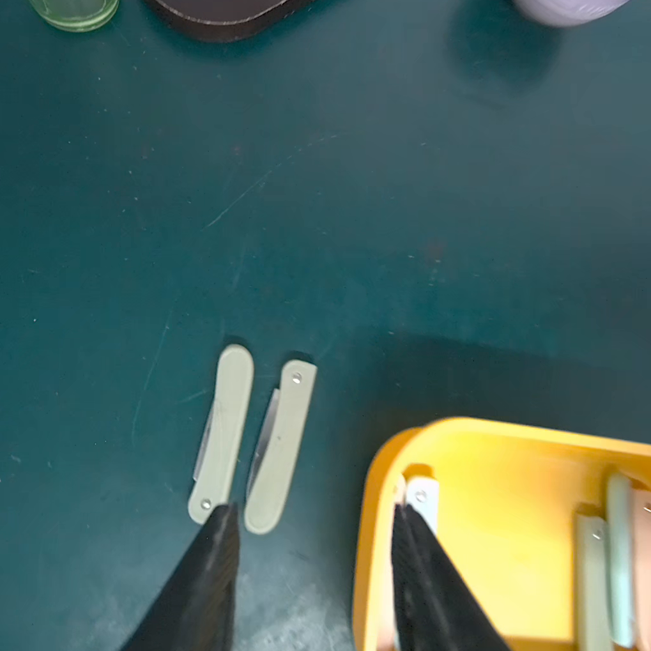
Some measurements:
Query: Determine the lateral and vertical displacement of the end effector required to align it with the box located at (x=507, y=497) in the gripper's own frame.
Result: 12.6 cm to the right and 15.7 cm down
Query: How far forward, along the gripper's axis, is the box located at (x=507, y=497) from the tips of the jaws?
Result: 13.7 cm
